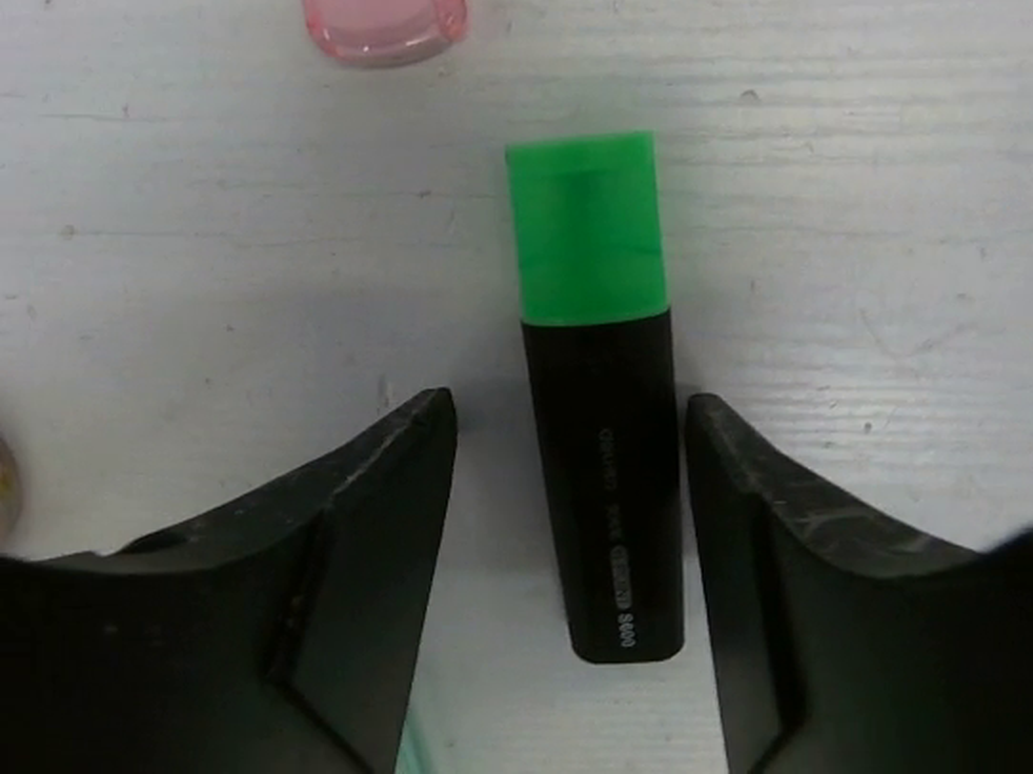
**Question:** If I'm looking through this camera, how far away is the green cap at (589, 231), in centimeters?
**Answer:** 13.0 cm

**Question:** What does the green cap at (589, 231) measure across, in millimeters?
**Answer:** 25 mm

